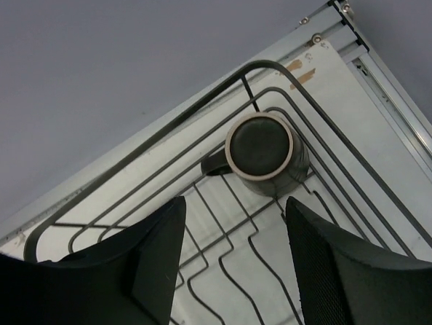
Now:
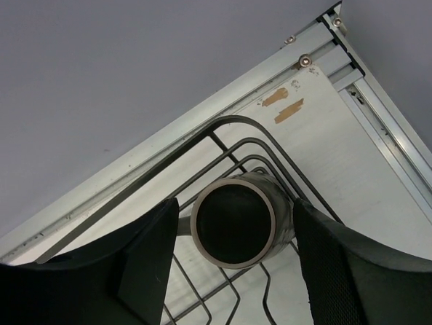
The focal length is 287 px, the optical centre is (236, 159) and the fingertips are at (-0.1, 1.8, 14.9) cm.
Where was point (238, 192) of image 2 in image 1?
[264, 120]
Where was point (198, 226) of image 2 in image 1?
[231, 148]
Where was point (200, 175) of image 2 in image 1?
[227, 120]
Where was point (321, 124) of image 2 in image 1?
[331, 89]
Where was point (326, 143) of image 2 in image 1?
[335, 105]
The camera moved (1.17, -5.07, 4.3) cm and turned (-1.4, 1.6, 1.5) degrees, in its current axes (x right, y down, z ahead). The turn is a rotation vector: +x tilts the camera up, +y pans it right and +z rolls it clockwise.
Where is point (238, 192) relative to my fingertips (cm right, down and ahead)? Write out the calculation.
In image 1: (264, 120)
Lens distortion: small
Without the rotation = (264, 120) rotated by (1.4, -1.6, -1.5) degrees = (255, 112)
Shift in y = 112 − 192 = -80 px
Pixels from centre = 112 − 159 = -47 px
Depth = (focal length × move down − pixels from centre × move ahead) ÷ shift = (287 × (-5.07) − (-47) × 4.3) ÷ (-80) = (-1455.09 − (-202.1)) ÷ (-80) = -1252.99 ÷ (-80) = 15.7 cm
Right of the camera = (x − centre x) × depth ÷ focal length = (238 − 236) × 15.7 ÷ 287 = 0.1 cm
Down from the camera = (y − centre y) × depth ÷ focal length = (192 − 159) × 15.7 ÷ 287 = 1.8 cm
From the fingertips = (right, down, depth) − fingertips = (0.1, 1.8, 15.7) − (-0.1, 1.8, 14.9) = (0.2, 0.0, 0.8) cm
Between the fingers? maybe
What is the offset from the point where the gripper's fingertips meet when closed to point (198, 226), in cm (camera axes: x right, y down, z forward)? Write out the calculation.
In image 1: (231, 148)
Lens distortion: small
Without the rotation = (231, 148) rotated by (1.4, -1.6, -1.5) degrees = (223, 141)
Shift in y = 141 − 226 = -85 px
Pixels from centre = 141 − 159 = -18 px
Depth = (focal length × move down − pixels from centre × move ahead) ÷ shift = (287 × (-5.07) − (-18) × 4.3) ÷ (-85) = (-1455.09 − (-77.4)) ÷ (-85) = -1377.69 ÷ (-85) = 16.2 cm
Right of the camera = (x − centre x) × depth ÷ focal length = (198 − 236) × 16.2 ÷ 287 = -2.1 cm
Down from the camera = (y − centre y) × depth ÷ focal length = (226 − 159) × 16.2 ÷ 287 = 3.8 cm
From the fingertips = (right, down, depth) − fingertips = (-2.1, 3.8, 16.2) − (-0.1, 1.8, 14.9) = (-2.0, 2.0, 1.3) cm
Between the fingers? no
